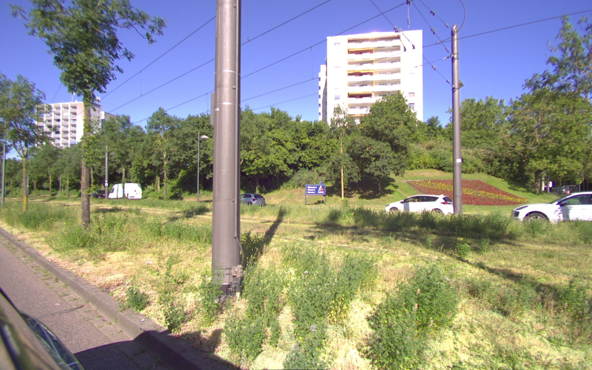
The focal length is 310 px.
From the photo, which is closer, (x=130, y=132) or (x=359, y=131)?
(x=359, y=131)

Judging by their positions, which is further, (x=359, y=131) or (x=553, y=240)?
(x=359, y=131)

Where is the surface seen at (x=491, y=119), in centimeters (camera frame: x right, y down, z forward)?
(3800, -1189, 5841)

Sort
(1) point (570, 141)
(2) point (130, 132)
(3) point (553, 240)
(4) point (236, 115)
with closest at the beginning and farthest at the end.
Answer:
(4) point (236, 115)
(3) point (553, 240)
(1) point (570, 141)
(2) point (130, 132)

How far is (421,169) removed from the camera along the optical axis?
129ft

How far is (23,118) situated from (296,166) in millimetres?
30968

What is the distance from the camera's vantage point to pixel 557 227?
8.38 meters

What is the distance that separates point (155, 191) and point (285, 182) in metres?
28.7

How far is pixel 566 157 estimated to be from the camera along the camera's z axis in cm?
2921

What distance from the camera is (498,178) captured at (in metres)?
37.2

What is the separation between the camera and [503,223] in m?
8.91

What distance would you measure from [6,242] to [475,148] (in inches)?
1947

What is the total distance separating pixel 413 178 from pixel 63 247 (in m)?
35.5

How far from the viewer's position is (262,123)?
21.7m

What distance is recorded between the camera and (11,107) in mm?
13208

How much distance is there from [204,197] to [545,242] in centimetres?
4317

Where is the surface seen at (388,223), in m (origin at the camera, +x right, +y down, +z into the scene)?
(3.41, 1.33, 10.82)

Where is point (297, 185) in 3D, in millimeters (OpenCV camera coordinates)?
(792, 170, 38488)

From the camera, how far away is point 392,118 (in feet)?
94.3

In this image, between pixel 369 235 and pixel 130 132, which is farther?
pixel 130 132

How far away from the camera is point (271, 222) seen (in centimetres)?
1290

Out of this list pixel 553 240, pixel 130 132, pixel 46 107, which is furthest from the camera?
pixel 130 132

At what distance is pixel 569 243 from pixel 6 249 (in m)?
14.4
